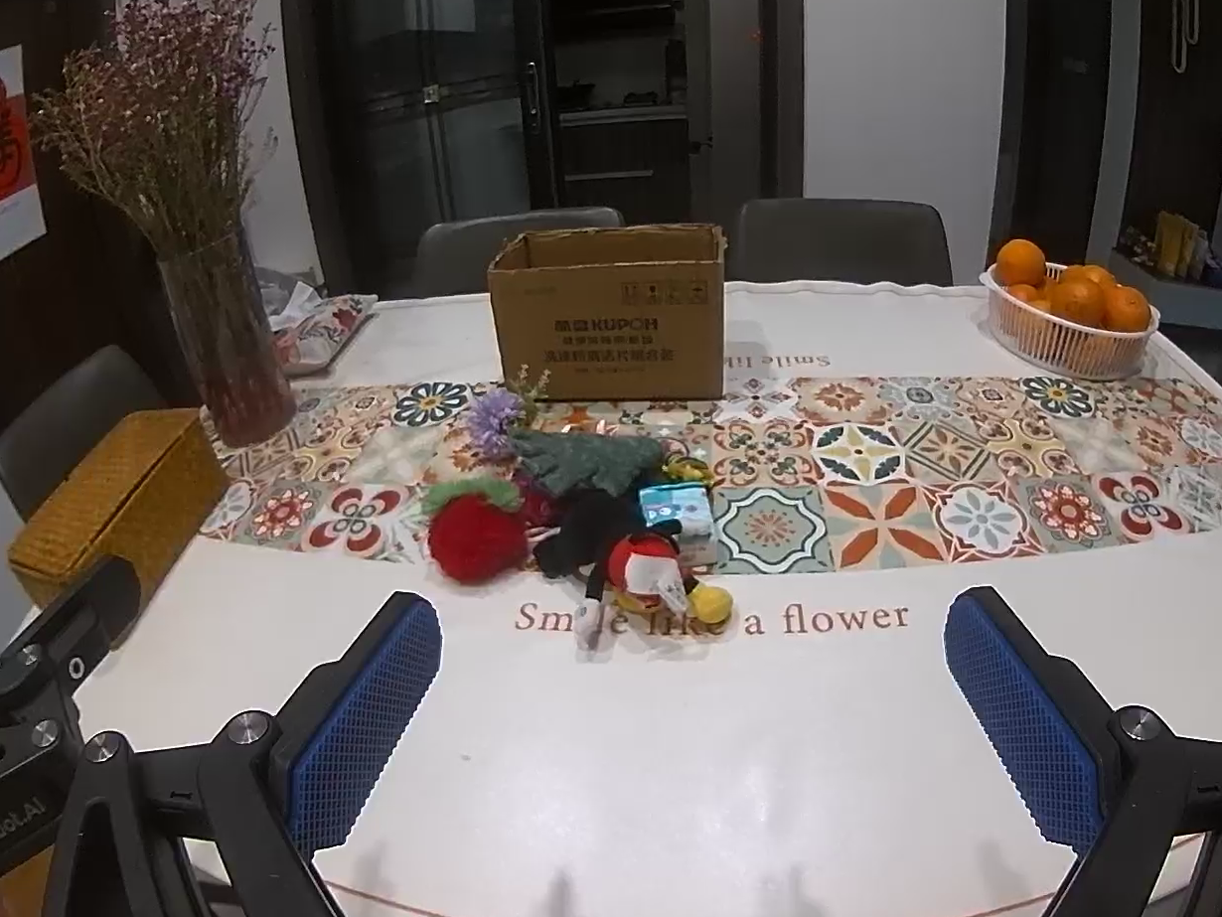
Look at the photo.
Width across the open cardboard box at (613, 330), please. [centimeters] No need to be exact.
Something like 23 cm.
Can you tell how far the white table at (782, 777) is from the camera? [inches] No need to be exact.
About 12 in from the camera.
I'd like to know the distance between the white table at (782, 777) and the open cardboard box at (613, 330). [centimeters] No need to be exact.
Close to 43 cm.
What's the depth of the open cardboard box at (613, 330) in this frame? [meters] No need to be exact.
The depth is 0.60 m.
